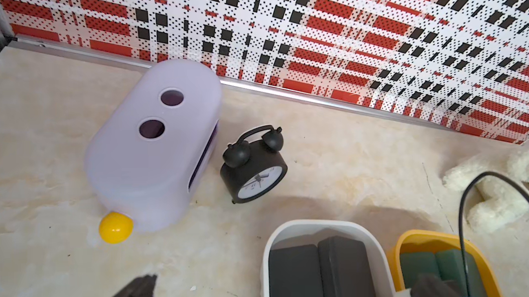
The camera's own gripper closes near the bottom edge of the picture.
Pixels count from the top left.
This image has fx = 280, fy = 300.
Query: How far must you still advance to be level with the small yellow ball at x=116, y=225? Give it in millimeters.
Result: Approx. 147 millimeters.
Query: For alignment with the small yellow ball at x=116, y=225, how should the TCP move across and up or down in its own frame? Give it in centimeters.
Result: 16.8 centimeters to the left, 11.4 centimeters down.
